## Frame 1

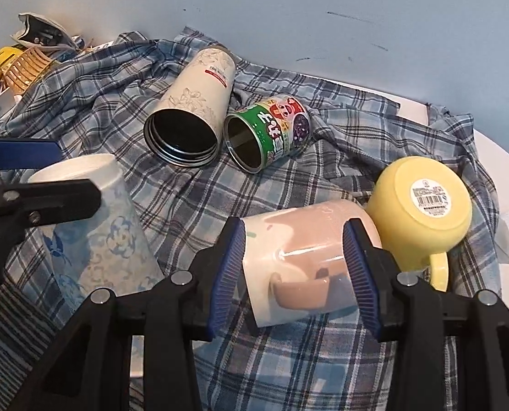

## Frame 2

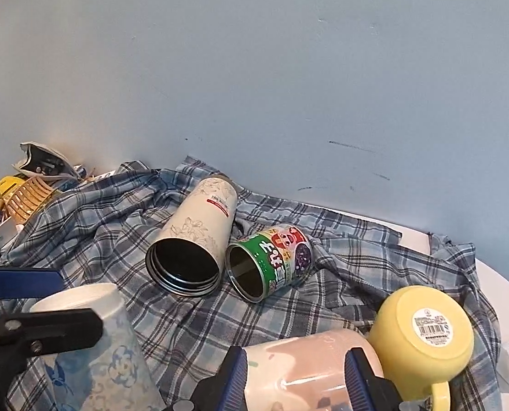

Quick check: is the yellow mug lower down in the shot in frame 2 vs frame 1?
Yes
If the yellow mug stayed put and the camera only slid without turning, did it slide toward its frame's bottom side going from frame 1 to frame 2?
No
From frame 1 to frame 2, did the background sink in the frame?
Yes
